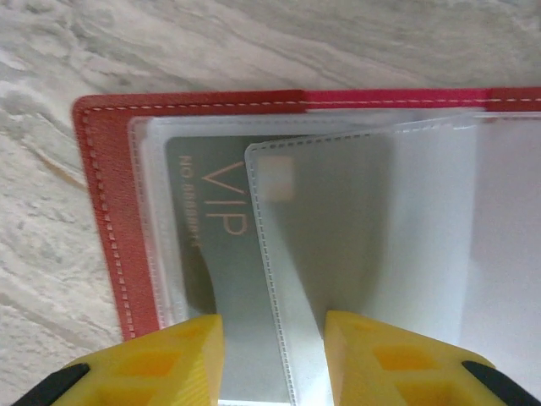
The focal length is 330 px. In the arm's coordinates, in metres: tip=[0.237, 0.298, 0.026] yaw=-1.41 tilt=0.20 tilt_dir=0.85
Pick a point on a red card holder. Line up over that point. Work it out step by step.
Red card holder: pixel (101, 211)
Where the gripper would land: (277, 317)
Gap right in the picture: about -0.053 m
Gap up in the picture: about 0.031 m
Picture right, in the arm's axes = (cos(yaw), sin(yaw)) = (cos(-1.41), sin(-1.41)) = (0.160, -0.987)
Picture up, in the arm's axes = (-sin(yaw), cos(yaw)) = (0.987, 0.160)
Move = gap right * picture right + gap up * picture up = -0.053 * (0.160, -0.987) + 0.031 * (0.987, 0.160) = (0.022, 0.057) m
New position = tip + move = (0.237, 0.298) + (0.022, 0.057) = (0.259, 0.355) m
Length of the move = sqrt(0.022^2 + 0.057^2) = 0.061 m
Already lined up (within 0.02 m)? 0.061 >= 0.02, so no
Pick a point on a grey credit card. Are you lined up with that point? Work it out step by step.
Grey credit card: pixel (211, 254)
Where the gripper would land: (277, 317)
Gap right in the picture: about -0.018 m
Gap up in the picture: about 0.020 m
Picture right, in the arm's axes = (cos(yaw), sin(yaw)) = (cos(-1.41), sin(-1.41)) = (0.160, -0.987)
Picture up, in the arm's axes = (-sin(yaw), cos(yaw)) = (0.987, 0.160)
Move = gap right * picture right + gap up * picture up = -0.018 * (0.160, -0.987) + 0.020 * (0.987, 0.160) = (0.017, 0.021) m
New position = tip + move = (0.237, 0.298) + (0.017, 0.021) = (0.254, 0.319) m
Length of the move = sqrt(0.017^2 + 0.021^2) = 0.027 m
Lined up (within 0.02 m)? 0.027 >= 0.02, so no
